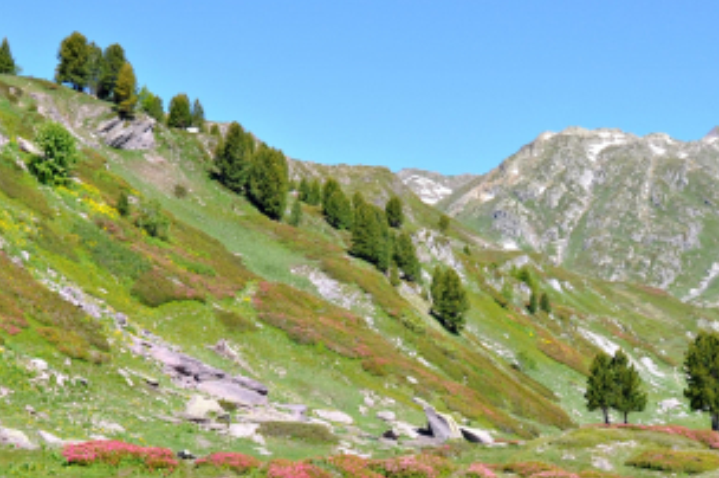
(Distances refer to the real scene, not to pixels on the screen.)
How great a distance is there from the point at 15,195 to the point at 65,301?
20702mm

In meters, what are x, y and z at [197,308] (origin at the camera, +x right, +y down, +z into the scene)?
(-14.64, 6.49, 69.79)

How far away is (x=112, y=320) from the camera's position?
6155cm

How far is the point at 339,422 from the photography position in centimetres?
5789

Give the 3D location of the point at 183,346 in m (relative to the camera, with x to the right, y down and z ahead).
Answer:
(-14.48, 8.97, 63.14)

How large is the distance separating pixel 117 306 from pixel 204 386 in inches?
525

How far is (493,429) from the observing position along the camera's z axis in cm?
7667

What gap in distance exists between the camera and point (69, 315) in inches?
2261

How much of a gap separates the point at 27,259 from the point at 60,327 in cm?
1145

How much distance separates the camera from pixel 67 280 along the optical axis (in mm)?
64244

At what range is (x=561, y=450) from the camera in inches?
2186

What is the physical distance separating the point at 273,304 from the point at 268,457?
33.8 metres

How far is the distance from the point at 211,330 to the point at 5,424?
2979 cm

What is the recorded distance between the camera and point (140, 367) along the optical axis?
56.2 metres

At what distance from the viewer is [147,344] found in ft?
197

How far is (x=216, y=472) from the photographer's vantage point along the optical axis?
120ft

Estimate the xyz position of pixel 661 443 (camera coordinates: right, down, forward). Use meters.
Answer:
(23.14, 16.08, 61.22)

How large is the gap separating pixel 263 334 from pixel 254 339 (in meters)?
1.72
